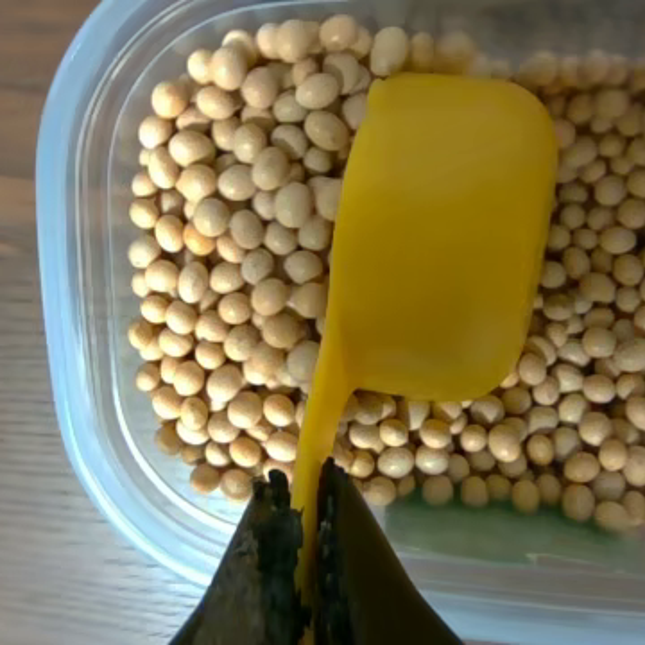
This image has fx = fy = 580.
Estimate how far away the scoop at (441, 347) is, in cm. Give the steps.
True size ≈ 3.4 cm
Edge pixels: (327, 327), (514, 360)
Apparent size = sqrt((514 - 327)^2 + (360 - 327)^2) = 190 px
Depth = focal length * true size / apparent size = 580 * 3.4 / 190 = 10.4 cm
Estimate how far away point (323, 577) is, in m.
0.064
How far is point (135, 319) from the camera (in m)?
0.118
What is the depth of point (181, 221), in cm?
11.7
